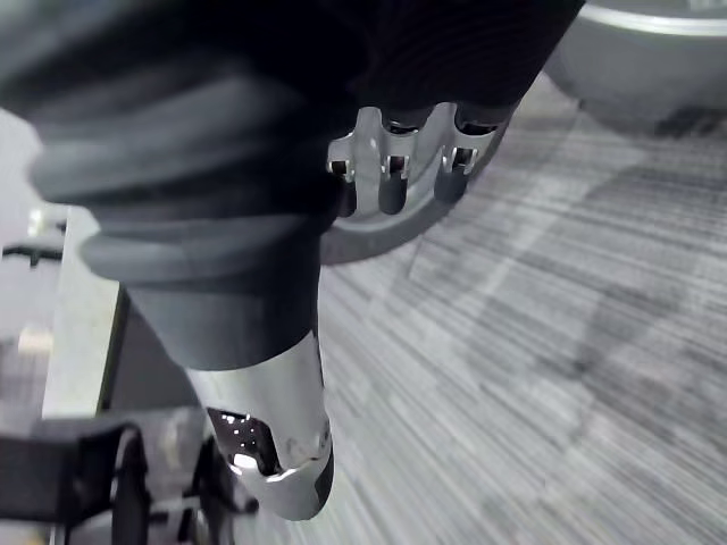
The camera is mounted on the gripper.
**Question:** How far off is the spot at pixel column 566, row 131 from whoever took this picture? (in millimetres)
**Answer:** approximately 604 mm

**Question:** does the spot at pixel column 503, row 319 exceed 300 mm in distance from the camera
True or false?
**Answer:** true

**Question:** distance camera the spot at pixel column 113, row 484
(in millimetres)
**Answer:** approximately 1448 mm

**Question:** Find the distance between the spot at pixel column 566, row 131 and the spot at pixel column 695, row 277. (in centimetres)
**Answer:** approximately 31.2 cm

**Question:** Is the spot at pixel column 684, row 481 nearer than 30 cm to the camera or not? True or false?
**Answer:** false

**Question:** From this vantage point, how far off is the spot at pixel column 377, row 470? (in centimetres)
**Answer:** approximately 90.0 cm

